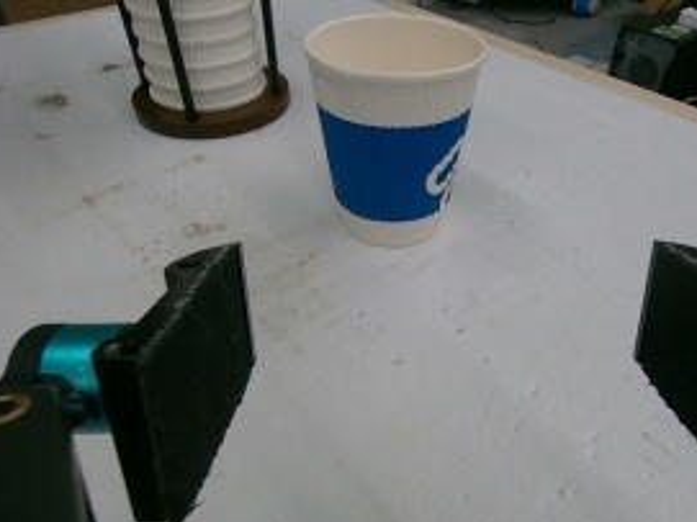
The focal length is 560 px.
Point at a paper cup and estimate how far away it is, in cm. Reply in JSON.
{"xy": [384, 142], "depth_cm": 23.8}
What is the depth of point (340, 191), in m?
0.275
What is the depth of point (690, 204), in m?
0.319
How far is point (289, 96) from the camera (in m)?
0.399
